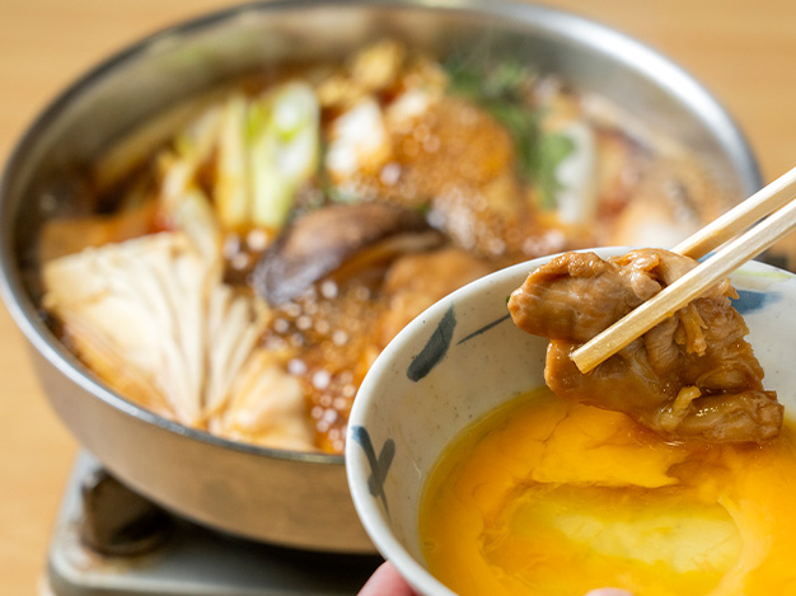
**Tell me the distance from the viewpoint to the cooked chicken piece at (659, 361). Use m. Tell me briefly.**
That's 0.278 m.

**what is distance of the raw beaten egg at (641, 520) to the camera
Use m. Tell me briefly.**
Approximately 0.275 m.

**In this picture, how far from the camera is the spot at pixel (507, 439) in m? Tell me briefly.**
Around 0.292 m.

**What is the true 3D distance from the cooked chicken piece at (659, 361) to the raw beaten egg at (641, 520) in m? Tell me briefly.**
Approximately 0.032 m.

